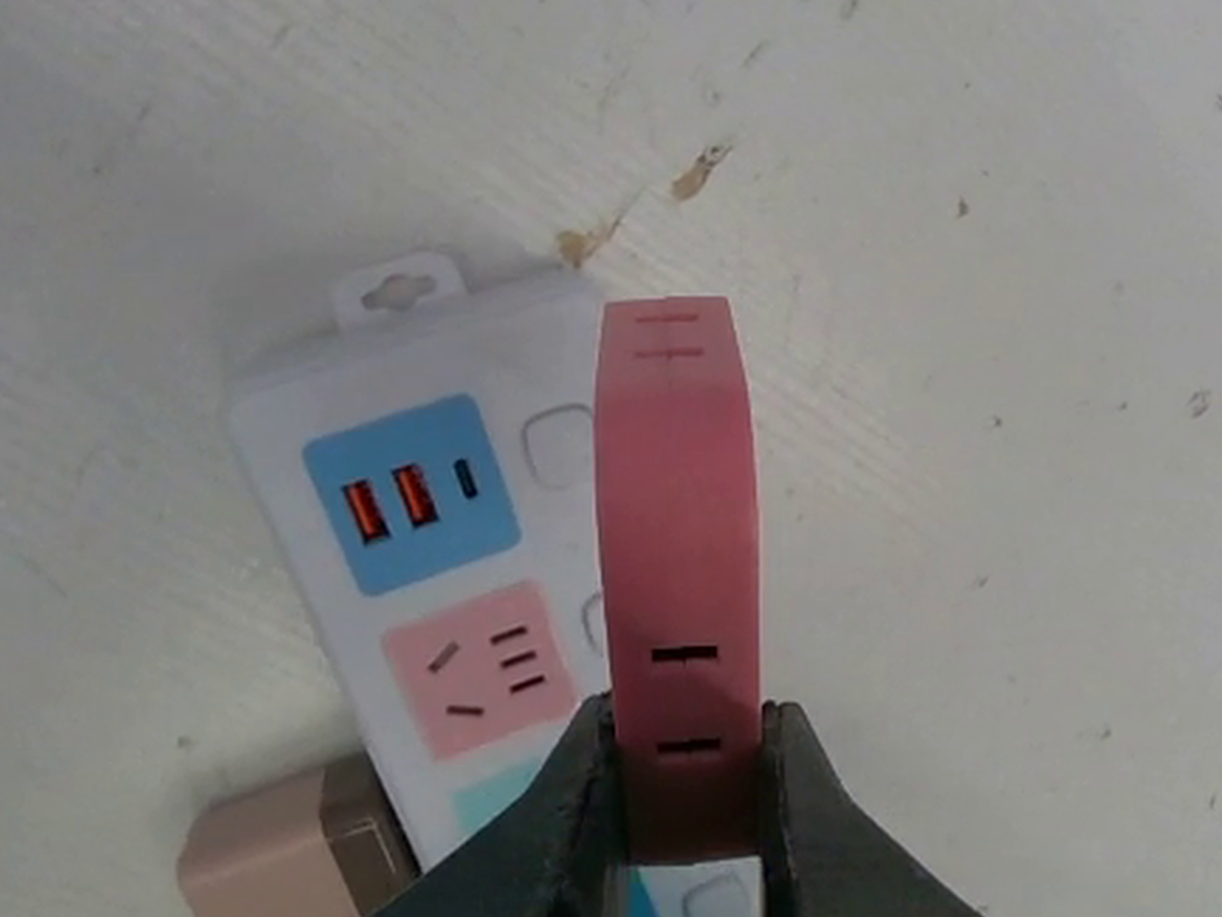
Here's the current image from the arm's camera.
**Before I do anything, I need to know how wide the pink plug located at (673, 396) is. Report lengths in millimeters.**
17 millimeters.

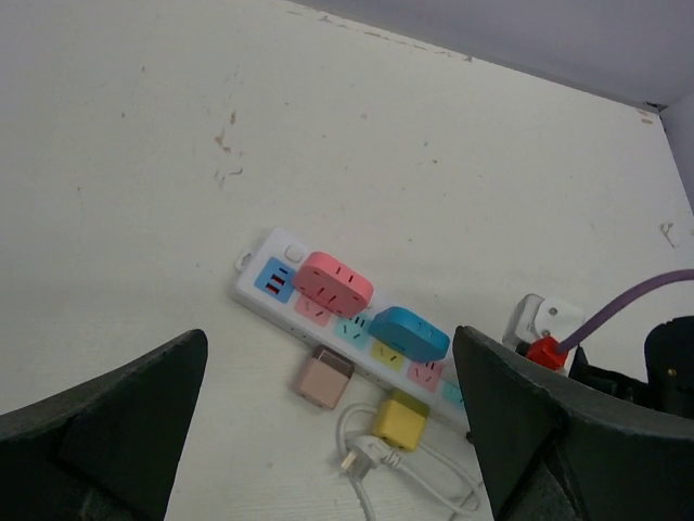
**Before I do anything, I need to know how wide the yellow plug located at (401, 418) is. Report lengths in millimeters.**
45 millimeters.

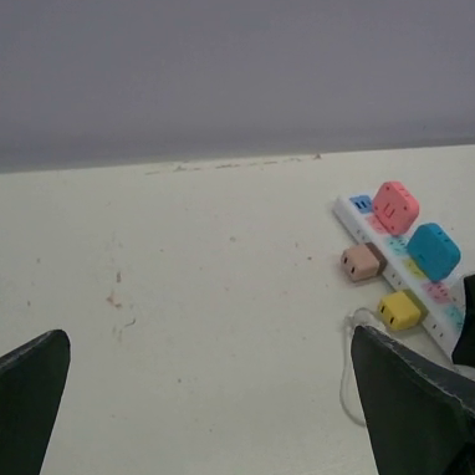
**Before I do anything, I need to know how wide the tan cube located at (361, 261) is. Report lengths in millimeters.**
52 millimeters.

